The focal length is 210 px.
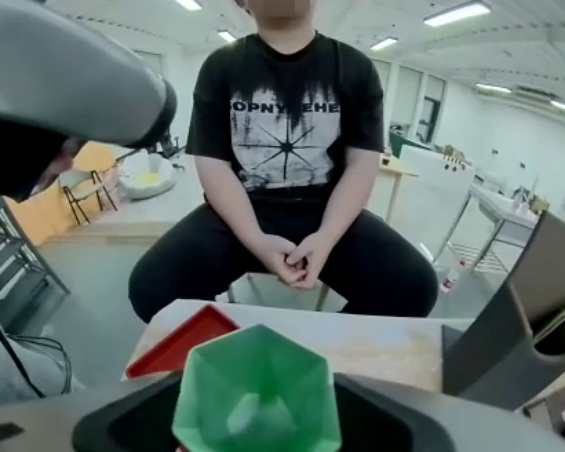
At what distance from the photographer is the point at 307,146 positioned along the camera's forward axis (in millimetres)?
452

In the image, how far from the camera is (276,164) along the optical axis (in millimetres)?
471

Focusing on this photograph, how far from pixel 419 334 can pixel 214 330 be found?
214 millimetres

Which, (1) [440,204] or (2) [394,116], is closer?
(1) [440,204]

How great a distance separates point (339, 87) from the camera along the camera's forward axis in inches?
15.99

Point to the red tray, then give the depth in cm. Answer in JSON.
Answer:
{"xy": [182, 339], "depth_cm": 15.7}

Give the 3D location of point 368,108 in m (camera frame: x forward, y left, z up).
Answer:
(0.424, -0.185, 0.257)

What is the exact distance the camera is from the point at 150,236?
165.2 centimetres

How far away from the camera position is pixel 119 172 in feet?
7.254

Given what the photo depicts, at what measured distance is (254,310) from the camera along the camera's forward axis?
0.658 ft

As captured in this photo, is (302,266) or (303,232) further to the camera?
(303,232)

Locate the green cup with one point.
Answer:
[258, 407]

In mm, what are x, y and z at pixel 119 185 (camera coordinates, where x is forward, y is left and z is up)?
(2194, 2018, 599)

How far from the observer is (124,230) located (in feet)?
5.604

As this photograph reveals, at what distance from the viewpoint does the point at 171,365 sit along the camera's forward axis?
135 millimetres

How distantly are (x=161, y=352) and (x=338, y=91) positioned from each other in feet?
1.719

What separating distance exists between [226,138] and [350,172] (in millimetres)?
291

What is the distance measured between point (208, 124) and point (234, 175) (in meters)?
0.132
